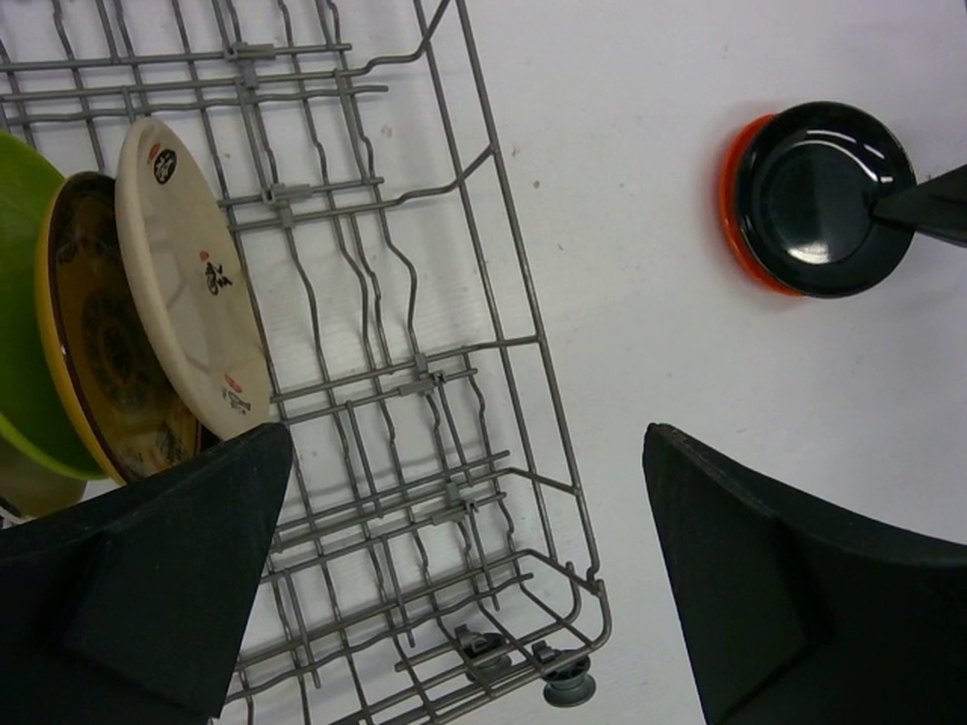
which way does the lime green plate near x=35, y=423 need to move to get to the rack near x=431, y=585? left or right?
right

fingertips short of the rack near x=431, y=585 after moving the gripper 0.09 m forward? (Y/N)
N

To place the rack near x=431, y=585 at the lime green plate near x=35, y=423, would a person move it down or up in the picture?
up

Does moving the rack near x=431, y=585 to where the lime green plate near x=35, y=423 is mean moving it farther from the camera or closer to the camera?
closer

